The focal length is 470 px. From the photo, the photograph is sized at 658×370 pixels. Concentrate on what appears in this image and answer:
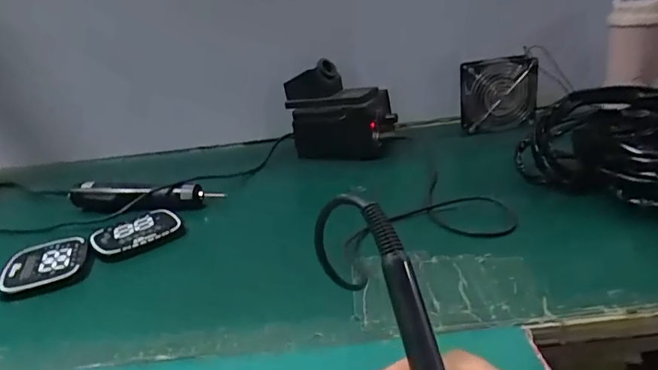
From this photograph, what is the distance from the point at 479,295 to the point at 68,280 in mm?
449

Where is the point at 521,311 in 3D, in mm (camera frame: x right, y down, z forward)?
(161, 106, 397)

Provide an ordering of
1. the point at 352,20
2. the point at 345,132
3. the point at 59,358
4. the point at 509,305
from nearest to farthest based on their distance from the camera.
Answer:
1. the point at 509,305
2. the point at 59,358
3. the point at 352,20
4. the point at 345,132

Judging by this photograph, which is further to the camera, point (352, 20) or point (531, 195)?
point (352, 20)

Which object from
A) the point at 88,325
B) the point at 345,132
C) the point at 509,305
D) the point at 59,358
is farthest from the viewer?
the point at 345,132

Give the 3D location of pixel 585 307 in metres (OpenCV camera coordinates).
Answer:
(0.213, 0.101, 0.393)

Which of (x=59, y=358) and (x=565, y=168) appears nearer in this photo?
(x=59, y=358)

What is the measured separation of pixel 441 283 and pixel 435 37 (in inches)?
22.42

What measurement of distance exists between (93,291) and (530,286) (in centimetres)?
48.2

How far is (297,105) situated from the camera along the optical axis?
0.823 m

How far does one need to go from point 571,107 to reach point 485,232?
0.720 ft

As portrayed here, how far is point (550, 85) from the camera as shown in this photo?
0.827 m

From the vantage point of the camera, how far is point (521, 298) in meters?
0.416

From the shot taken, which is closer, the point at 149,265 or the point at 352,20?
the point at 149,265

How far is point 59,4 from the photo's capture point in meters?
0.619

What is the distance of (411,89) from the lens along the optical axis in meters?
1.072

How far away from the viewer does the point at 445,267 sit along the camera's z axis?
1.577ft

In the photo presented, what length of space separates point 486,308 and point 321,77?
1.675 ft

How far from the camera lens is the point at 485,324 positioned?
1.284ft

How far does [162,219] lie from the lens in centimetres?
63.4

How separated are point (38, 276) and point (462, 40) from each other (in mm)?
787

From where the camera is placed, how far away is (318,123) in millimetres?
783

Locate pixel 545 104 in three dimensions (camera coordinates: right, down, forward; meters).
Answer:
(0.385, -0.143, 0.842)
